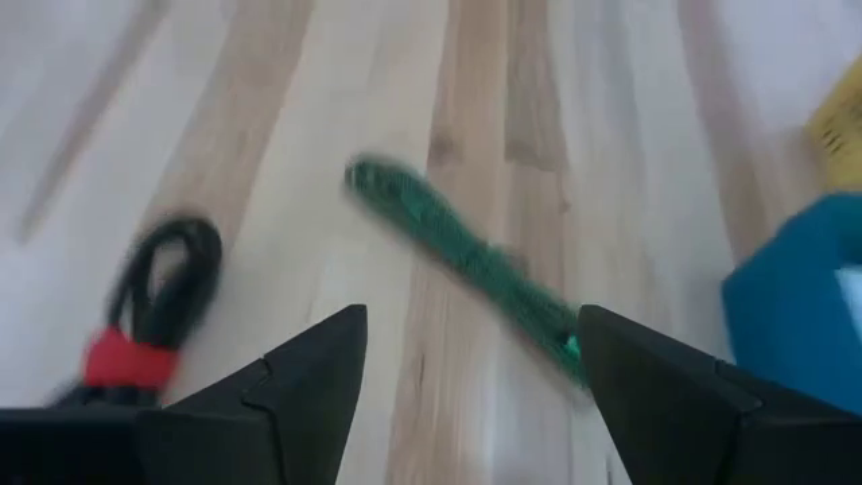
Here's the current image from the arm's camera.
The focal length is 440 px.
Teleop check — nudging the hand 6.1 centimetres forward, would it still be short of the pen at (x=463, y=259)? Return a boolean. -> true
